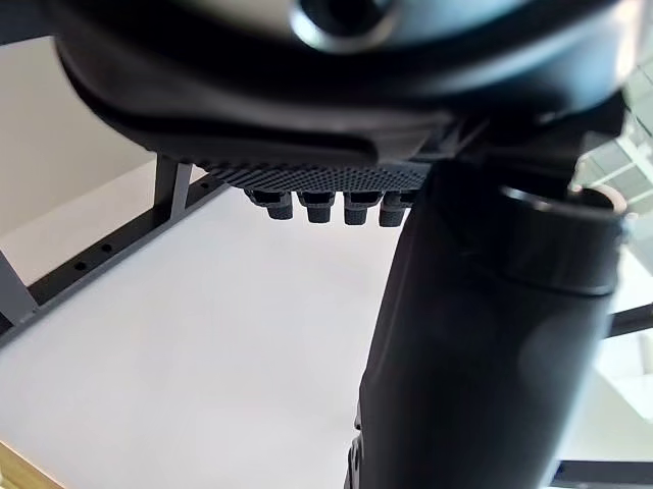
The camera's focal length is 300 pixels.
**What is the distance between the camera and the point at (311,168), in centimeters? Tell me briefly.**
Close to 6.3 centimetres.

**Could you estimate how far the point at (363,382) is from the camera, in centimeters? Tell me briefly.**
Close to 7.6 centimetres.

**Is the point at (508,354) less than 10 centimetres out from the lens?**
yes

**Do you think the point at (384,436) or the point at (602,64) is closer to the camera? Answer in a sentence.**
Pretty sure it's the point at (602,64).

